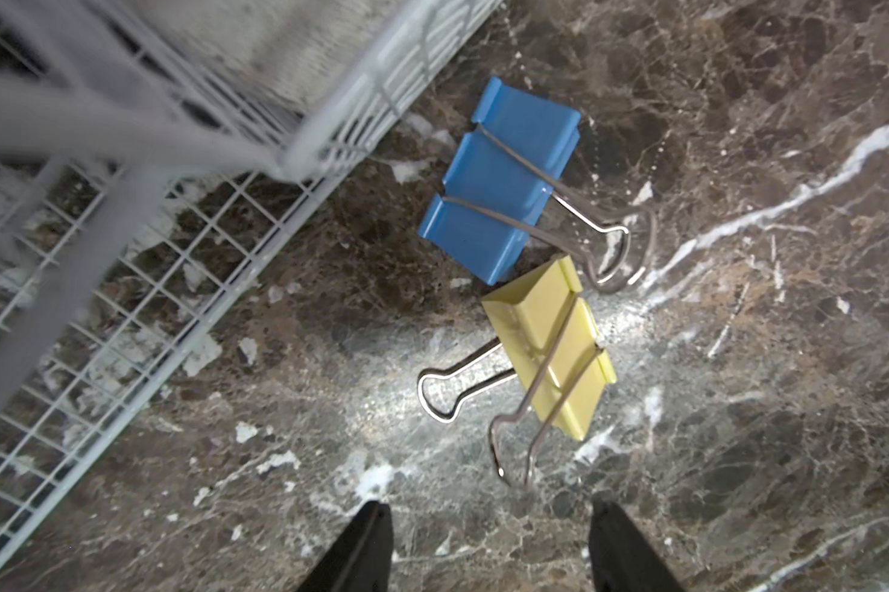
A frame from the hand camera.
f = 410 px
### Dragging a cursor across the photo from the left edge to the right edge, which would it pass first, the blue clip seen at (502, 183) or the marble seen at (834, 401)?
The blue clip

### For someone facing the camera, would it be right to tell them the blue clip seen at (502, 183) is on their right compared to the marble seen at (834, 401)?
Yes

